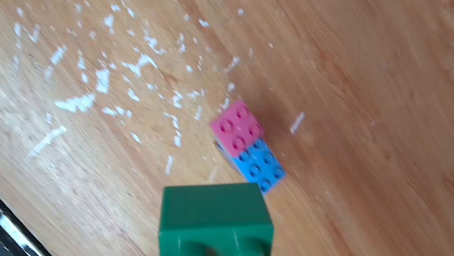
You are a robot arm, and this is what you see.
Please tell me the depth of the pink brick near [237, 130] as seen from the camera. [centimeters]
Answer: 22.2 centimeters
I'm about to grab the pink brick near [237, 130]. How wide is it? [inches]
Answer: 1.3 inches
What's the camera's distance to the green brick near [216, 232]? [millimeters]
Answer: 74 millimeters
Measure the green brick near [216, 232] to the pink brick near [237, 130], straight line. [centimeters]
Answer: 15.1 centimeters
